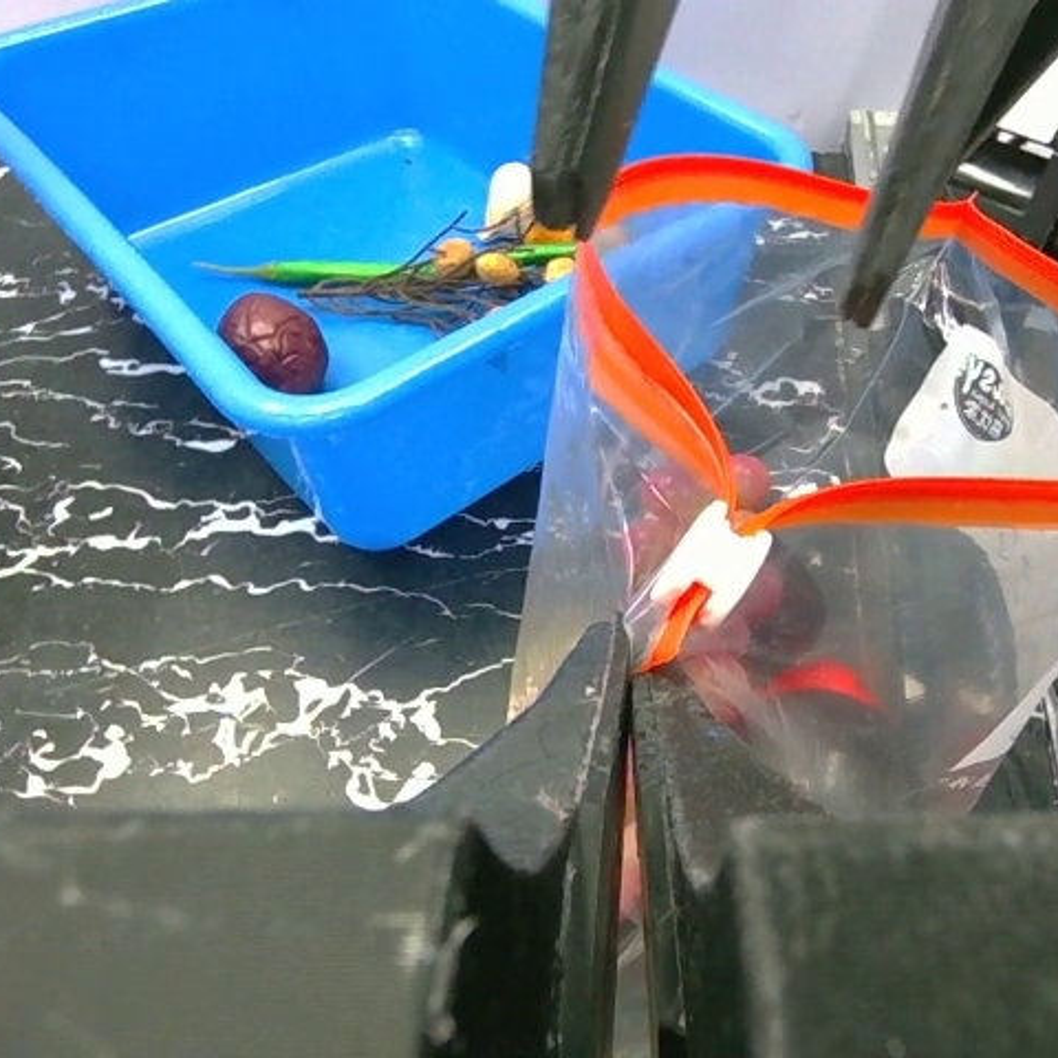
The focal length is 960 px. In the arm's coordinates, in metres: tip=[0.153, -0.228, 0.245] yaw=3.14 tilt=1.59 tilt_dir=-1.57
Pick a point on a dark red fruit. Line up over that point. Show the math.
Dark red fruit: pixel (265, 329)
Spot straight below the gripper: (593, 1042)
Error right in the picture: about -0.179 m
Error up in the picture: about 0.310 m
Picture right, in the arm's axes = (cos(yaw), sin(yaw)) = (cos(3.14), sin(3.14)) = (-1.000, 0.002)
Picture up, in the arm's axes = (-sin(yaw), cos(yaw)) = (-0.002, -1.000)
Move = error right * picture right + error up * picture up = -0.179 * (-1.000, 0.002) + 0.310 * (-0.002, -1.000) = (0.178, -0.310) m
Goal = tip + move = (0.153, -0.228) + (0.178, -0.310) = (0.331, -0.538) m
Length of the move = sqrt(0.178^2 + (-0.310)^2) = 0.357 m
Already lined up (within 0.02 m)? 0.357 >= 0.02, so no
